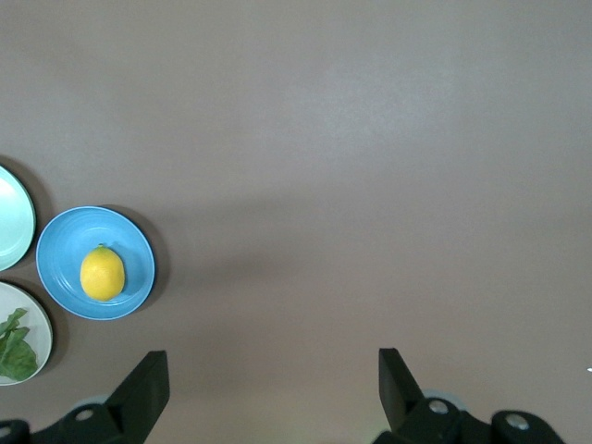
distance camera to the spot at pixel [22, 105] - 569 millimetres.
real distance the spot at pixel [222, 297] to the spot at pixel [444, 288] - 385 millimetres.
the spot at pixel [444, 288] depth estimate - 615 millimetres.
